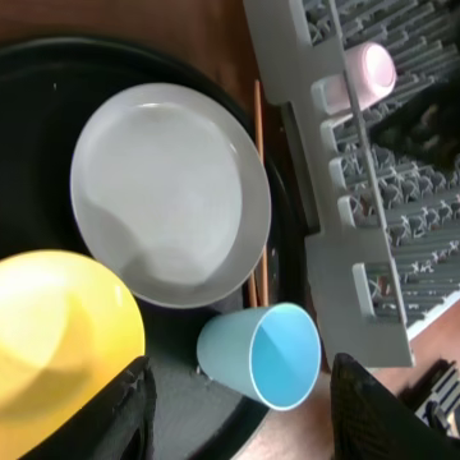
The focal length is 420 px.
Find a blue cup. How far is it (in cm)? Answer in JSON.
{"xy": [284, 357], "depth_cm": 34.7}
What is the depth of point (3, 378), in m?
0.26
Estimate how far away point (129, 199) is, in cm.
33.2
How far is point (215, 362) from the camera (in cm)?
32.8
